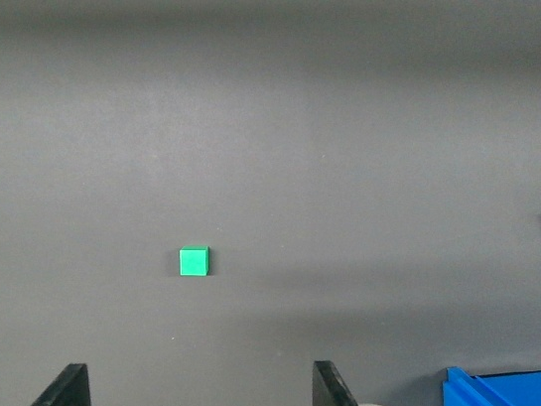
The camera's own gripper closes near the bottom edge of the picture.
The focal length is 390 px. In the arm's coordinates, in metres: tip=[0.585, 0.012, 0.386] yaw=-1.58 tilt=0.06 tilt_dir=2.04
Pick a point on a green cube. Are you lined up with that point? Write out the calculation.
Green cube: pixel (195, 260)
Spot straight below the gripper: (233, 254)
Error right in the image ≈ -0.052 m
Error up in the image ≈ -0.003 m
Image right, in the arm's axes = (cos(yaw), sin(yaw)) = (cos(-1.58), sin(-1.58)) = (-0.009, -1.000)
Image up, in the arm's axes = (-sin(yaw), cos(yaw)) = (1.000, -0.009)
Move = error right × image right + error up × image up = -0.052 × (-0.009, -1.000) + (-0.003) × (1.000, -0.009) = (-0.003, 0.052) m
Target = tip + move = (0.585, 0.012) + (-0.003, 0.052) = (0.582, 0.064) m
Distance to move = √((-0.003)² + 0.052²) = 0.052 m
Lined up (within 0.02 m)? 0.052 ≥ 0.02, so no
